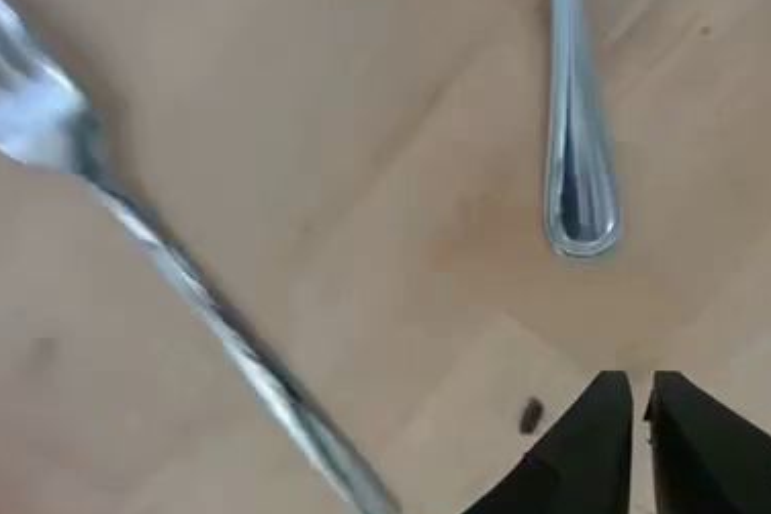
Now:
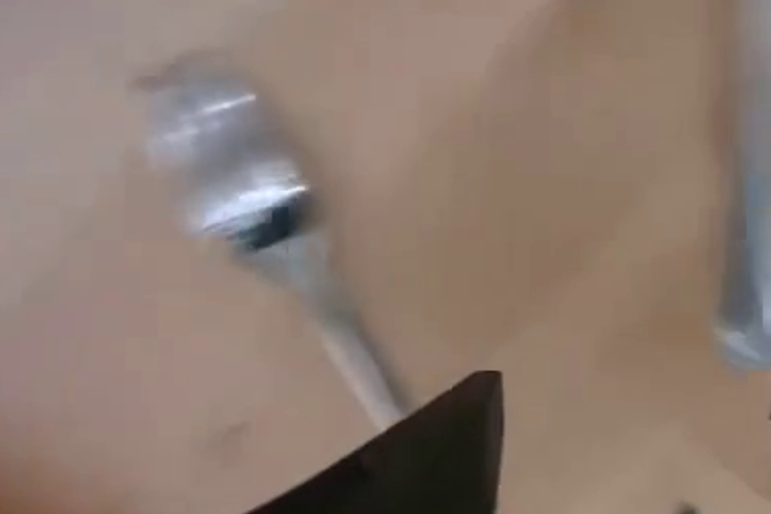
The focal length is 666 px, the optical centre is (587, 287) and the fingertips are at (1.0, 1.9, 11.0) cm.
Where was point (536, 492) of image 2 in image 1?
[365, 398]
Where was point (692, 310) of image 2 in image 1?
[514, 199]
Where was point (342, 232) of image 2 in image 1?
[125, 130]
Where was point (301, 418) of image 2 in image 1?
[116, 323]
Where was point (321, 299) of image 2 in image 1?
[115, 198]
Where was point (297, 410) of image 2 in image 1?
[110, 315]
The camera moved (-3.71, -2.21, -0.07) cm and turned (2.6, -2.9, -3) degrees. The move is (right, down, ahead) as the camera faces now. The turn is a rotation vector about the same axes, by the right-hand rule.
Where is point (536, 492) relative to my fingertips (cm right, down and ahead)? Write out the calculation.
In image 1: (365, 398)
Lens distortion: small
Without the rotation = (365, 398) rotated by (-2.6, 2.9, 3) degrees = (394, 416)
Parallax in x = 394 - 536 = -142 px
Pixels from centre = 394 - 587 = -193 px
Depth = (focal length × move right - pixels from centre × move ahead) / parallax = (666 × (-3.71) - (-193) × (-0.07)) / (-142) = (-2470.86 - 13.51) / (-142) = -2484.37 / (-142) = 17.5 cm
Right of the camera = (x - centre x) × depth / focal length = (536 - 587) × 17.5 / 666 = -1.3 cm
Down from the camera = (y - centre y) × depth / focal length = (492 - 287) × 17.5 / 666 = 5.4 cm
Offset = (right, down, depth) - fingertips = (-1.3, 5.4, 17.5) - (1.0, 1.9, 11.0) = (-2.3, 3.5, 6.5) cm
Between the fingers? no
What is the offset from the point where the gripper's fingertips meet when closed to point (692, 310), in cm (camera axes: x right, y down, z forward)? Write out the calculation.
In image 1: (514, 199)
Lens distortion: small
Without the rotation = (514, 199) rotated by (-2.6, 2.9, 3) degrees = (552, 227)
Parallax in x = 552 - 692 = -140 px
Pixels from centre = 552 - 587 = -35 px
Depth = (focal length × move right - pixels from centre × move ahead) / parallax = (666 × (-3.71) - (-35) × (-0.07)) / (-140) = (-2470.86 - 2.45) / (-140) = -2473.31 / (-140) = 17.7 cm
Right of the camera = (x - centre x) × depth / focal length = (692 - 587) × 17.7 / 666 = 2.8 cm
Down from the camera = (y - centre y) × depth / focal length = (310 - 287) × 17.7 / 666 = 0.6 cm
Offset = (right, down, depth) - fingertips = (2.8, 0.6, 17.7) - (1.0, 1.9, 11.0) = (1.8, -1.3, 6.7) cm
Between the fingers? no
